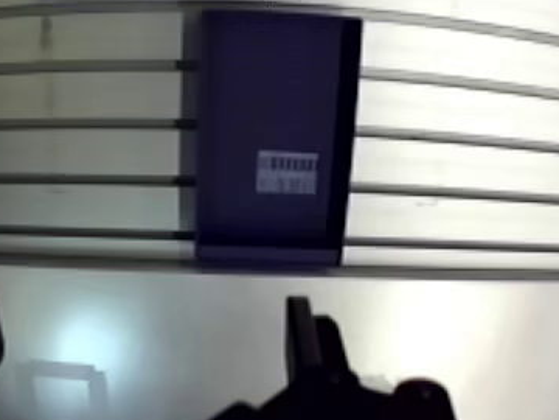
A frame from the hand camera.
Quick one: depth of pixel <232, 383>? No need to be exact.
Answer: 56 cm
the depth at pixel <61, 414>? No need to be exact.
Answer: 57 cm
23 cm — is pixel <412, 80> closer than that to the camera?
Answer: no
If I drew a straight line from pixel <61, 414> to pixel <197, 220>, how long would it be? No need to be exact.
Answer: 27 cm
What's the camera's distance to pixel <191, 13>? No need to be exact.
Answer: 46 cm
